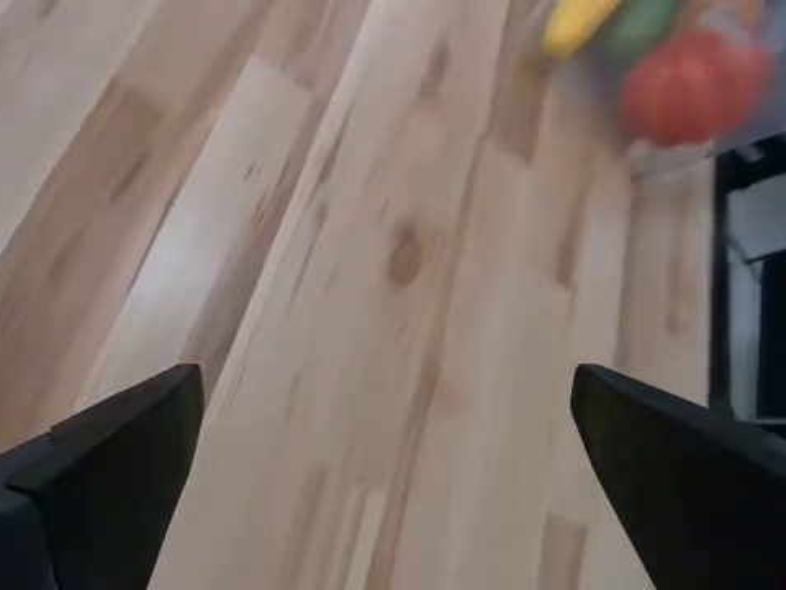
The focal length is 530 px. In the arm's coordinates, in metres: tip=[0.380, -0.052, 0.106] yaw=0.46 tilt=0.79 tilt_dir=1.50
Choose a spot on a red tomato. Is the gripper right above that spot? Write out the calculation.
Red tomato: at (693, 89)
Spot straight below the gripper: (238, 428)
Offset right in the image ≈ 0.253 m
Offset up in the image ≈ 0.204 m
Image right, in the arm's axes = (cos(yaw), sin(yaw)) = (cos(0.46), sin(0.46)) = (0.896, 0.444)
Image up, in the arm's axes = (-sin(yaw), cos(yaw)) = (-0.444, 0.896)
Move = offset right × image right + offset up × image up = 0.253 × (0.896, 0.444) + 0.204 × (-0.444, 0.896) = (0.136, 0.295) m
New position = tip + move = (0.380, -0.052) + (0.136, 0.295) = (0.516, 0.243) m
Length of the move = √(0.136² + 0.295²) = 0.325 m
Lined up (within 0.02 m)? 0.325 ≥ 0.02, so no
